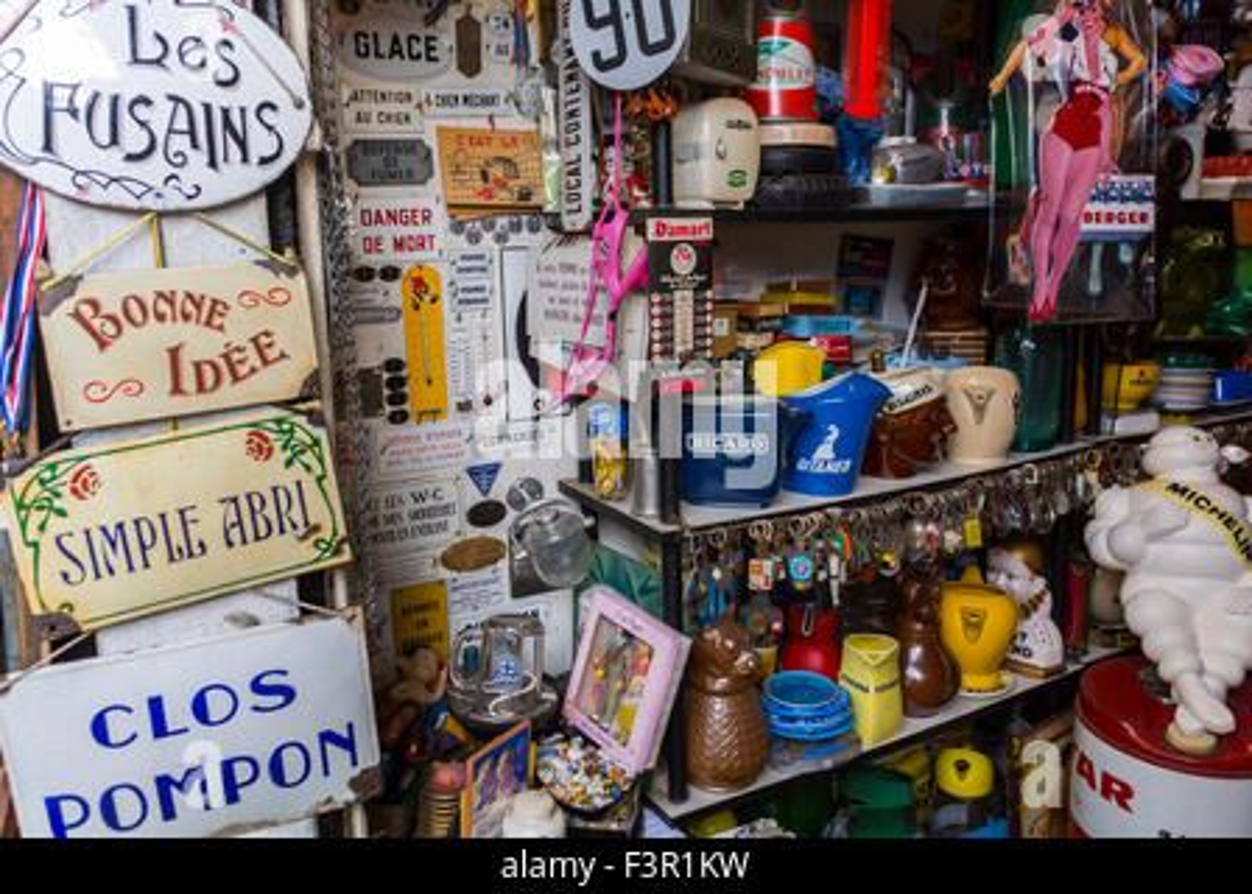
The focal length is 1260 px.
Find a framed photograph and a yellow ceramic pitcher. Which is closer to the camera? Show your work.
Framed photograph: pixel (624, 680), depth: about 162.0 cm
Yellow ceramic pitcher: pixel (976, 629), depth: about 183.2 cm
Comparison: 162.0 < 183.2
Closer to the camera: framed photograph
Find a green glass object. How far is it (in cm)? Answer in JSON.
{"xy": [1035, 381], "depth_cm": 188.6}
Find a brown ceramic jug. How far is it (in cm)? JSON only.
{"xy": [725, 711], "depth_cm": 161.0}
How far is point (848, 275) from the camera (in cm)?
201.8
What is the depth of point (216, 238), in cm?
129.7
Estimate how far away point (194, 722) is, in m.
1.31
